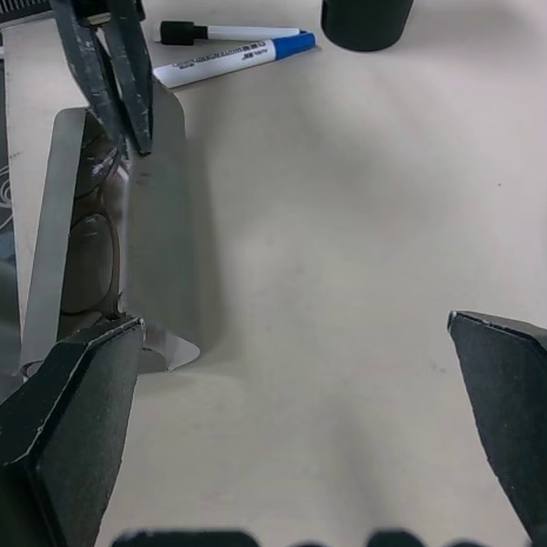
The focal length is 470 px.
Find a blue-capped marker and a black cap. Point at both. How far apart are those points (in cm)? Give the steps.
Blue-capped marker: at (255, 53), depth ≈ 28.9 cm
Black cap: at (358, 24), depth ≈ 28.4 cm
Gap across the image ≈ 6.5 cm
Depth gap = 28.9 - 28.4 = 0.5 cm
Straight-line distance = √(gap across the image² + depth gap²) = √(6.5² + 0.5²) = 6.5 cm
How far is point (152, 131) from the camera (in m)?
0.21
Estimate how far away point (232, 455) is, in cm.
17.8
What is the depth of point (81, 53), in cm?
18.7
